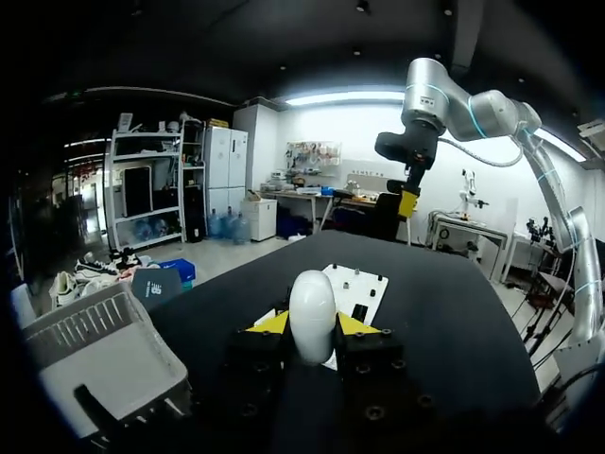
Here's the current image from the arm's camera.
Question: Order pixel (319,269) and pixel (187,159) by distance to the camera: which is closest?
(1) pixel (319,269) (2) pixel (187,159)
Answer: (1) pixel (319,269)

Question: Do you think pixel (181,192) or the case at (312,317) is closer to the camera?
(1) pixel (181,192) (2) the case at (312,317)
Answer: (2) the case at (312,317)

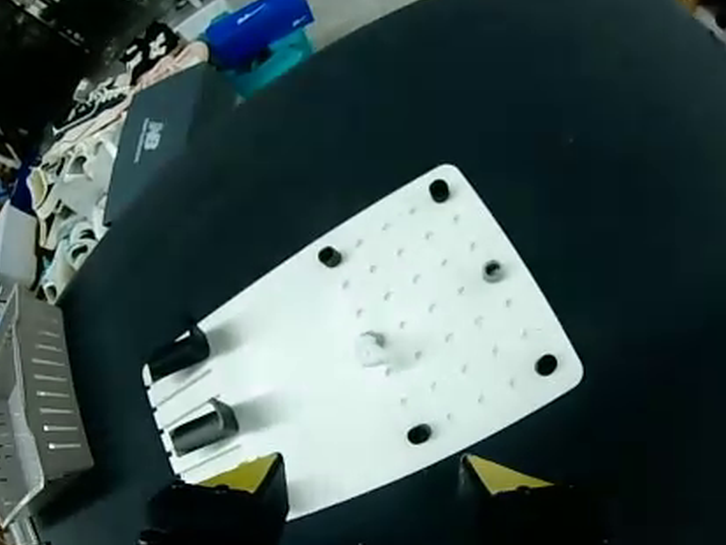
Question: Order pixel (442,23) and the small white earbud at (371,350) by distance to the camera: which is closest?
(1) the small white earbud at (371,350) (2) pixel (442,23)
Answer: (1) the small white earbud at (371,350)

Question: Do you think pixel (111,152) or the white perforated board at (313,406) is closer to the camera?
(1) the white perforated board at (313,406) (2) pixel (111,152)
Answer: (1) the white perforated board at (313,406)

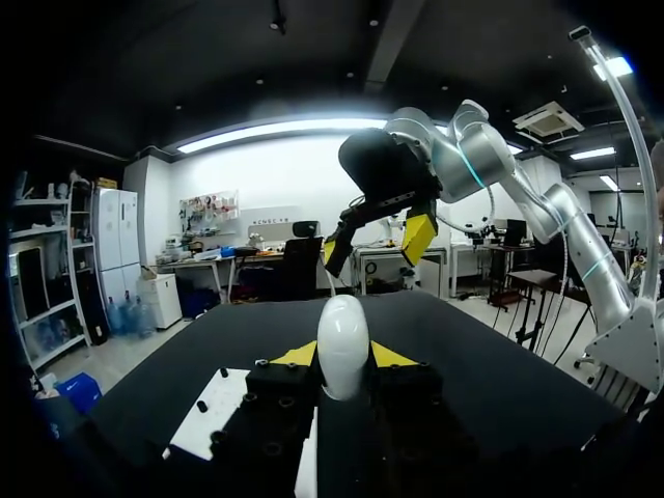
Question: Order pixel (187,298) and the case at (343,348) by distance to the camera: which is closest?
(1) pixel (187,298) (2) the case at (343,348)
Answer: (2) the case at (343,348)

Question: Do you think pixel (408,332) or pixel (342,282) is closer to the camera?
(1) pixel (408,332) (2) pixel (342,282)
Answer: (1) pixel (408,332)

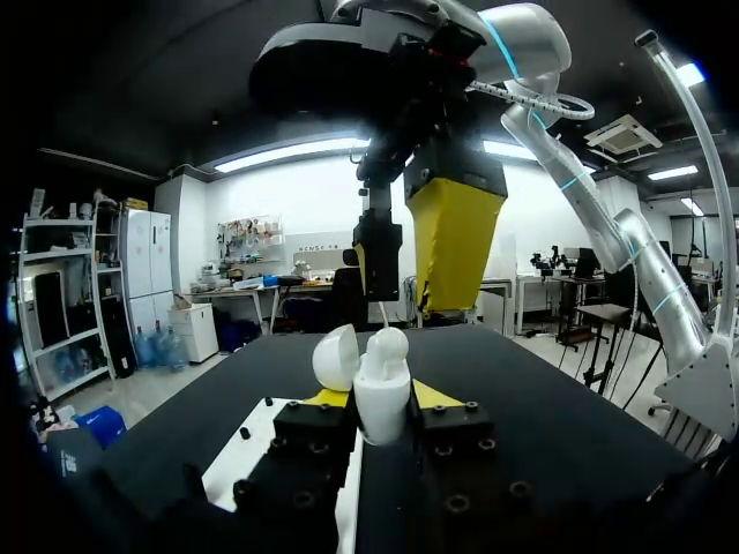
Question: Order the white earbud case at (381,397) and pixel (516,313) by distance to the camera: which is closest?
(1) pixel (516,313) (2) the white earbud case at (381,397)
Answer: (2) the white earbud case at (381,397)

